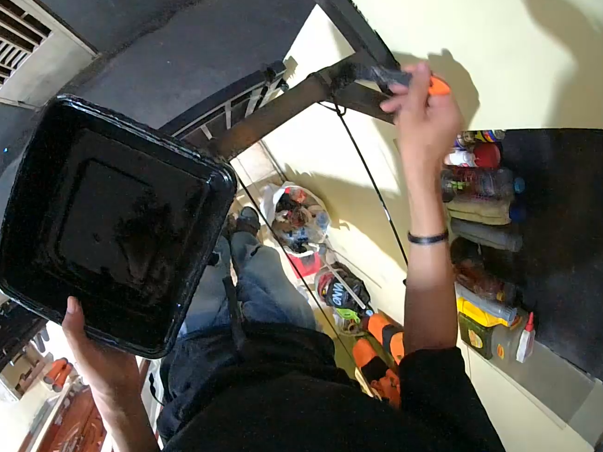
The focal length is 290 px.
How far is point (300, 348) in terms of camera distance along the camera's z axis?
1.485ft

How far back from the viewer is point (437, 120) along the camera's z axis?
269 millimetres

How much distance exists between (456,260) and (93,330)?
0.808 m

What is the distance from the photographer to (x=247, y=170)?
85.06 inches

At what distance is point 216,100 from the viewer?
732mm

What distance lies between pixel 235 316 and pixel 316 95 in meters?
0.412

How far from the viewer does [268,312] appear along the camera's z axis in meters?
0.554

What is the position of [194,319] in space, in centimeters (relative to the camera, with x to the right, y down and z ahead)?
(-21.5, 19.2, 53.2)

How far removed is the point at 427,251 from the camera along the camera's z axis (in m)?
0.321

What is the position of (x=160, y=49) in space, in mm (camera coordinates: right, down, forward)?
(-1021, -1350, 1657)

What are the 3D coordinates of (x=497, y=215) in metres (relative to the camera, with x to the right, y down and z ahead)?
(0.459, -0.024, 0.549)

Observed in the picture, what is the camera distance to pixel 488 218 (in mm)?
581

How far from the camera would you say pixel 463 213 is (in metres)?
0.641

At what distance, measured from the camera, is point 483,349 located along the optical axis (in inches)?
28.02
